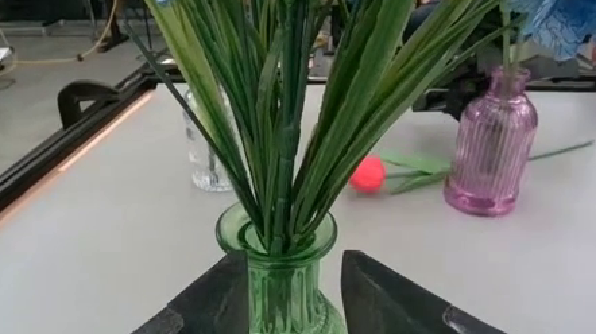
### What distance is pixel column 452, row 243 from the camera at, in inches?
I'd say 15 in.

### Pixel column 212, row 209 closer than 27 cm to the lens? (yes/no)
No

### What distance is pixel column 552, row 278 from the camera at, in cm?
That's 35 cm.

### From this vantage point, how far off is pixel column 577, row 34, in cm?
Depth: 12 cm.

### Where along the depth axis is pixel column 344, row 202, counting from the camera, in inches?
Looks like 18 in.

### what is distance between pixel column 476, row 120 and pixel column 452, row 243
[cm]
Close to 11 cm.

